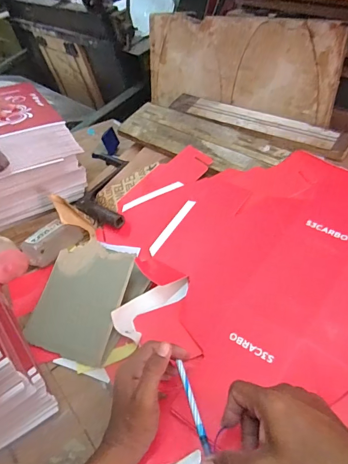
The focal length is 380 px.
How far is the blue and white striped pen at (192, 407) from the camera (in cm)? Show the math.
Opposite edges: (177, 360), (209, 454)
Actual size parallel to the image plane ≈ 10.9 cm
Size in the image = √((209 - 177)² + (454 - 360)²) = 99 px
Distance = focal length · actual size / size in the image = 380 · 10.9 / 99 = 41.8 cm
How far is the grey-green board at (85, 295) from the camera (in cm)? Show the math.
Opposite edges: (105, 247), (60, 356)
Actual size parallel to the image plane ≈ 17.9 cm
Size in the image = √((105 - 60)² + (356 - 247)²) = 118 px
Distance = focal length · actual size / size in the image = 380 · 17.9 / 118 = 57.6 cm
